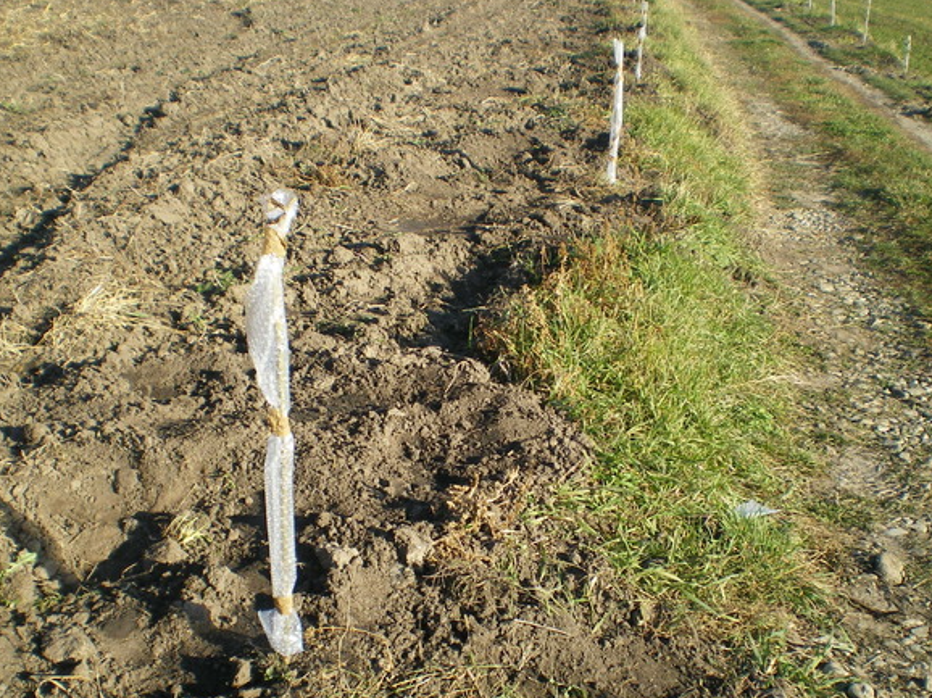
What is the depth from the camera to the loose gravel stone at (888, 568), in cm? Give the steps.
Opposite edges: (889, 550), (889, 585)
Physical size parallel to the image plane ≈ 16.4 cm
Size in pixels = 585 − 550 = 35 px
Focal length ≈ 840 px
Distance from the camera = focal length × physical size ÷ size in pixels = 840 × 16.4 ÷ 35 = 393.6 cm
